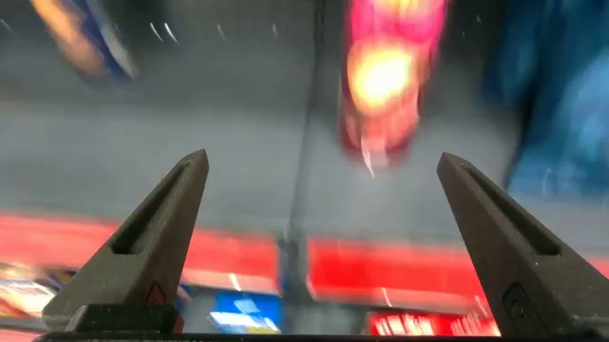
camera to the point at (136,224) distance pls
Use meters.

About 0.086 m from the camera.

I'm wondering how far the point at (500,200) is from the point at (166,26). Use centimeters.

Estimated: 45.3 cm.

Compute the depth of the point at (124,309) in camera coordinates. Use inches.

The point at (124,309) sits about 2.4 in away.

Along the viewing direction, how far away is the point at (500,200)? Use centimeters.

About 9.4 cm.

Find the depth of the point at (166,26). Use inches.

16.3 in.

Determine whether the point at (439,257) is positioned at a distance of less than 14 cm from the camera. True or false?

false

